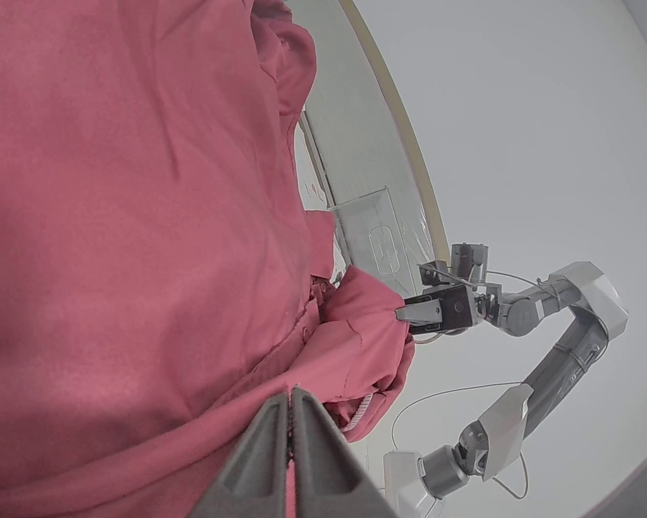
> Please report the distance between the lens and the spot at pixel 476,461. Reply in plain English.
The range from the camera to the spot at pixel 476,461 is 0.315 m.
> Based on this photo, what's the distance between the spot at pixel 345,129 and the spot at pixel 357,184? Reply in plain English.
The segment joining the spot at pixel 345,129 and the spot at pixel 357,184 has a length of 0.213 m.
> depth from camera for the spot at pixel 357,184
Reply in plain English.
From the look of it, the spot at pixel 357,184 is 0.947 m from the camera.
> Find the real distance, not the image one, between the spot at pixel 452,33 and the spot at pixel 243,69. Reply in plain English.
Straight-line distance, the spot at pixel 452,33 to the spot at pixel 243,69: 1.383 m.
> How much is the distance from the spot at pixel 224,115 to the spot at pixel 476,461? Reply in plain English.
The 3D distance between the spot at pixel 224,115 and the spot at pixel 476,461 comes to 0.522 m.
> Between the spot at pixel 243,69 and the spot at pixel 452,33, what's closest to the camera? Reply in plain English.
Of the two, the spot at pixel 243,69 and the spot at pixel 452,33, the one nearest the camera is the spot at pixel 243,69.
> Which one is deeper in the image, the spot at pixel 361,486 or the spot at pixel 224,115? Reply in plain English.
Out of the spot at pixel 224,115 and the spot at pixel 361,486, the one further from the camera is the spot at pixel 224,115.
